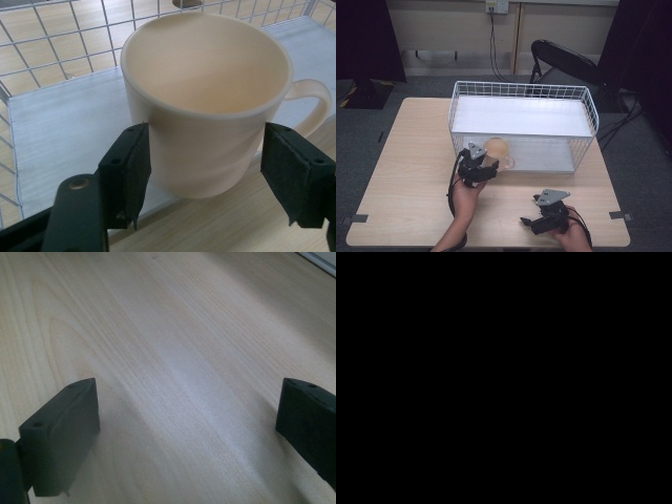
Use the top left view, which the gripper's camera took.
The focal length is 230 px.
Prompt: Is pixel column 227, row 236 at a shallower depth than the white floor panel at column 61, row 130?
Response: yes

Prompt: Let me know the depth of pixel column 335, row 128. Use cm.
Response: Somewhere near 21.5 cm.

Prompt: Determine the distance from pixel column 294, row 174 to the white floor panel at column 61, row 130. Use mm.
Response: Roughly 177 mm in a straight line.

